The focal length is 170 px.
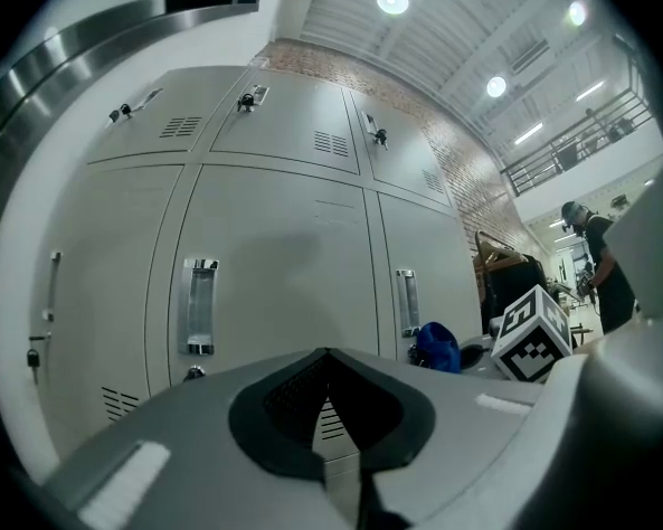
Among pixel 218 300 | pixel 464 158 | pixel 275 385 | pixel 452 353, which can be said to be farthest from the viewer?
pixel 464 158

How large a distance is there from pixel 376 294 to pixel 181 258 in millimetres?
256

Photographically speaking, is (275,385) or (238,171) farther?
(238,171)

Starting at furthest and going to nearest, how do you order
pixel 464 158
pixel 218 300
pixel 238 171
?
pixel 464 158 > pixel 238 171 > pixel 218 300

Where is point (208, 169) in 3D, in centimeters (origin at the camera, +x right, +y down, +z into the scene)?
(-18.0, -14.2, 19.6)

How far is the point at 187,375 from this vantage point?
12.8 centimetres

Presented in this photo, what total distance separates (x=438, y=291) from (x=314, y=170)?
308mm

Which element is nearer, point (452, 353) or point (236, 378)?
point (236, 378)

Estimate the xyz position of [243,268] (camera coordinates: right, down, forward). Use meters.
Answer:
(-0.103, 0.004, 0.183)

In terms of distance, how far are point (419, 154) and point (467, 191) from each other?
248.0cm

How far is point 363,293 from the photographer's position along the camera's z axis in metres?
0.228

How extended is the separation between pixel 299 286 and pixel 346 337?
3.43 inches

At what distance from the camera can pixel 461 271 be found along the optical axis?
33.1 centimetres

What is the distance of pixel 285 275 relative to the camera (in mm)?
198

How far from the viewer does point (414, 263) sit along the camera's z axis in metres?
0.278

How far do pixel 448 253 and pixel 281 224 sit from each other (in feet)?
1.131

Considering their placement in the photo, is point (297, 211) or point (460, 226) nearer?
point (297, 211)

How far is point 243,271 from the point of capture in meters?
0.182

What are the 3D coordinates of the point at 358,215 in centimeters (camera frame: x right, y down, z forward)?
(4.3, -8.0, 26.3)

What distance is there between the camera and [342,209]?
0.835 ft

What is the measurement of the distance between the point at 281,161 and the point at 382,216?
19.2 cm

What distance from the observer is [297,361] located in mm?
86

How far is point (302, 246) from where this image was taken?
8.48 inches
